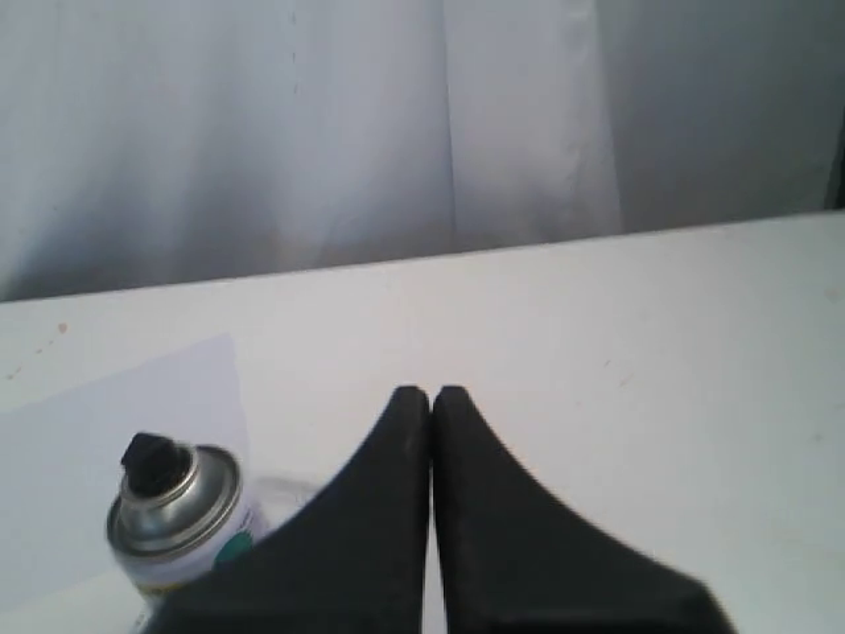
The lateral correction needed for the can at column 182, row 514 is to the left.
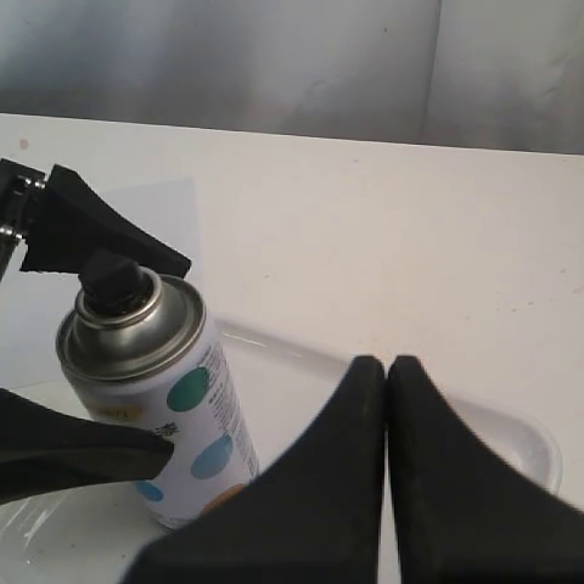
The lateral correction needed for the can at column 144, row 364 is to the left.
